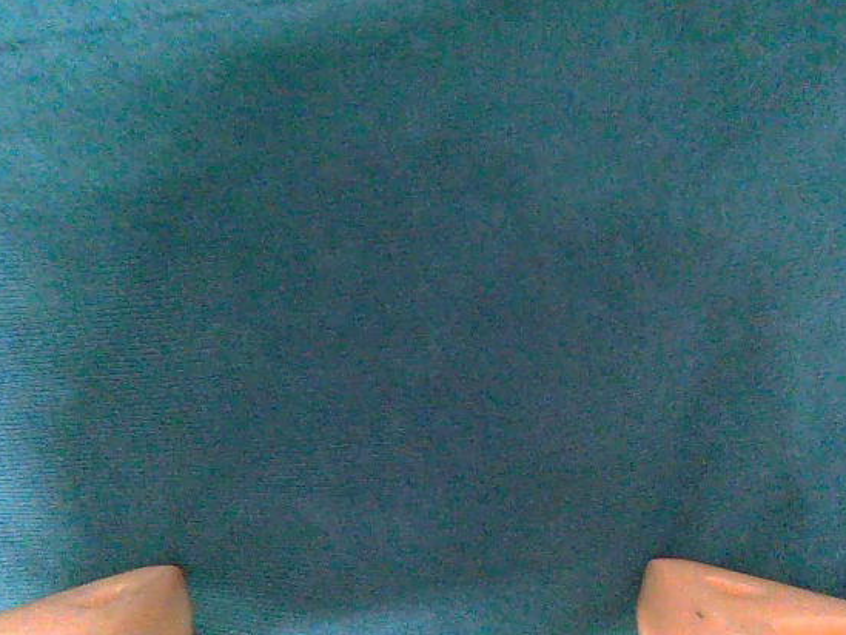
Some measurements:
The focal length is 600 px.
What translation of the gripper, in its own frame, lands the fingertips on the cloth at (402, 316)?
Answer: left by 2 millimetres / up by 41 millimetres / forward by 13 millimetres
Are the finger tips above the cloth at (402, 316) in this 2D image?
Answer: no
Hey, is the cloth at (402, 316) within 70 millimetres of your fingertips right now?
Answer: yes
